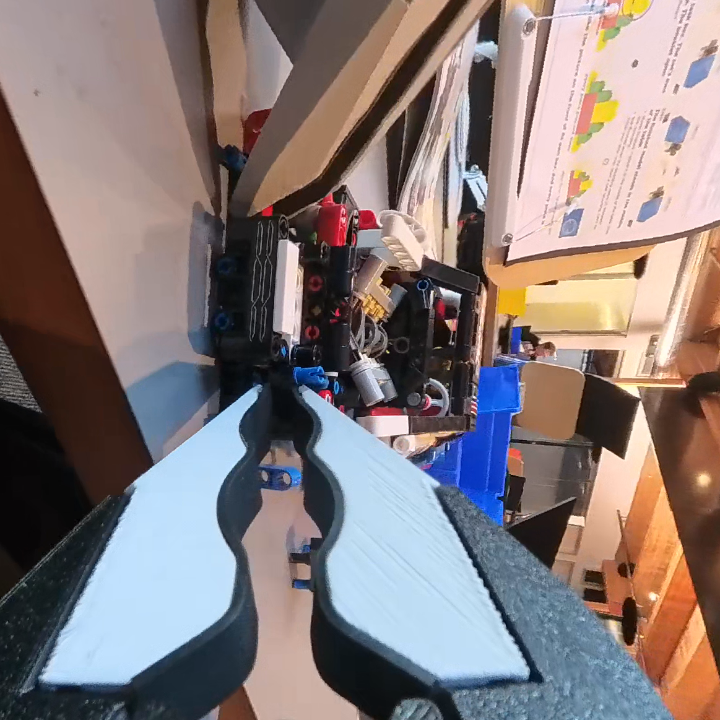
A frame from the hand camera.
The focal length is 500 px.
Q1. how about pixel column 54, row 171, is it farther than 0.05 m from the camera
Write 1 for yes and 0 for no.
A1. 1

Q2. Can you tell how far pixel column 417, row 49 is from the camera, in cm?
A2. 16.3 cm

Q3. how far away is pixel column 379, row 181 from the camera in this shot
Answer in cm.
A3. 34.2 cm

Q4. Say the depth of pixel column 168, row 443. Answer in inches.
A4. 5.0 in

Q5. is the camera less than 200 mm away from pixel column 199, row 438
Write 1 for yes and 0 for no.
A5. 1

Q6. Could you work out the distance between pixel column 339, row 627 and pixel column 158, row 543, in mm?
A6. 33 mm

